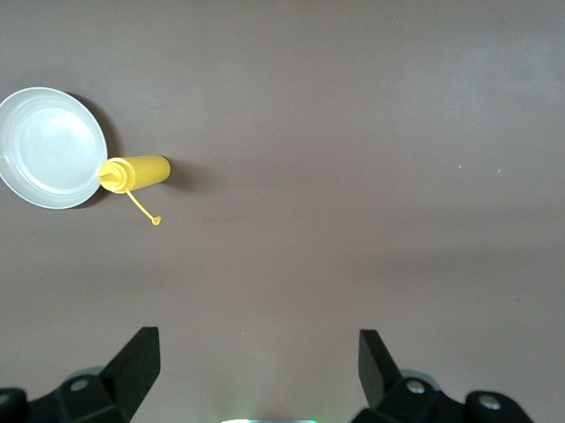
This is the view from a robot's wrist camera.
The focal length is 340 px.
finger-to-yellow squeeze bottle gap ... 35.1 cm
